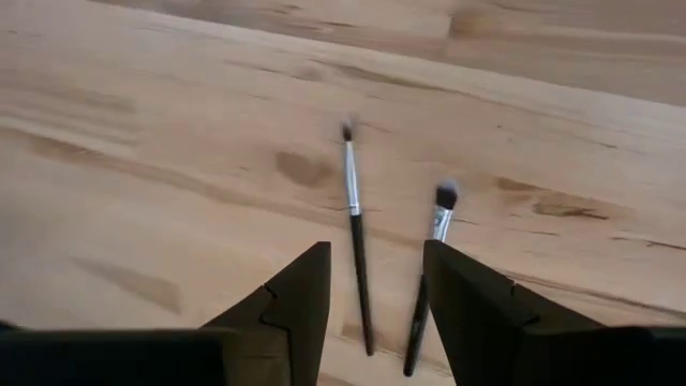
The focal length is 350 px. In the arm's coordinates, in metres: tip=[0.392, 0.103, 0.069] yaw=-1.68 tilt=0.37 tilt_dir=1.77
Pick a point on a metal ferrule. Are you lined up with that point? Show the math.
Metal ferrule: at (351, 177)
Where the gripper would land: (424, 166)
Error right in the image ≈ -0.037 m
Error up in the image ≈ -0.010 m
Image right, in the arm's axes = (cos(yaw), sin(yaw)) = (cos(-1.68), sin(-1.68)) = (-0.109, -0.994)
Image up, in the arm's axes = (-sin(yaw), cos(yaw)) = (0.994, -0.109)
Move = error right * image right + error up * image up = -0.037 * (-0.109, -0.994) + (-0.010) * (0.994, -0.109) = (-0.006, 0.038) m
New position = tip + move = (0.392, 0.103) + (-0.006, 0.038) = (0.386, 0.141) m
Distance to move = sqrt((-0.006)^2 + 0.038^2) = 0.038 m
Lined up (within 0.02 m)? 0.038 >= 0.02, so no
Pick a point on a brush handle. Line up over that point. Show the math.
Brush handle: at (356, 219)
Where the gripper would land: (424, 166)
Error right in the image ≈ -0.034 m
Error up in the image ≈ -0.034 m
Image right, in the arm's axes = (cos(yaw), sin(yaw)) = (cos(-1.68), sin(-1.68)) = (-0.109, -0.994)
Image up, in the arm's axes = (-sin(yaw), cos(yaw)) = (0.994, -0.109)
Move = error right * image right + error up * image up = -0.034 * (-0.109, -0.994) + (-0.034) * (0.994, -0.109) = (-0.030, 0.038) m
New position = tip + move = (0.392, 0.103) + (-0.030, 0.038) = (0.362, 0.141) m
Distance to move = sqrt((-0.030)^2 + 0.038^2) = 0.048 m
Lined up already (within 0.02 m)? 0.048 >= 0.02, so no
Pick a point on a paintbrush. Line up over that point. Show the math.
Paintbrush: at (446, 189)
Where the gripper would land: (424, 166)
Error right in the image ≈ 0.011 m
Error up in the image ≈ -0.011 m
Image right, in the arm's axes = (cos(yaw), sin(yaw)) = (cos(-1.68), sin(-1.68)) = (-0.109, -0.994)
Image up, in the arm's axes = (-sin(yaw), cos(yaw)) = (0.994, -0.109)
Move = error right * image right + error up * image up = 0.011 * (-0.109, -0.994) + (-0.011) * (0.994, -0.109) = (-0.012, -0.010) m
New position = tip + move = (0.392, 0.103) + (-0.012, -0.010) = (0.380, 0.093) m
Distance to move = sqrt((-0.012)^2 + (-0.010)^2) = 0.016 m
Lined up already (within 0.02 m)? 0.016 < 0.02, so yes
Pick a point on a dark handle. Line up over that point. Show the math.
Dark handle: at (420, 315)
Where the gripper would land: (424, 166)
Error right in the image ≈ 0.007 m
Error up in the image ≈ -0.093 m
Image right, in the arm's axes = (cos(yaw), sin(yaw)) = (cos(-1.68), sin(-1.68)) = (-0.109, -0.994)
Image up, in the arm's axes = (-sin(yaw), cos(yaw)) = (0.994, -0.109)
Move = error right * image right + error up * image up = 0.007 * (-0.109, -0.994) + (-0.093) * (0.994, -0.109) = (-0.093, 0.003) m
New position = tip + move = (0.392, 0.103) + (-0.093, 0.003) = (0.299, 0.106) m
Distance to move = sqrt((-0.093)^2 + 0.003^2) = 0.093 m
Lined up already (within 0.02 m)? 0.093 >= 0.02, so no
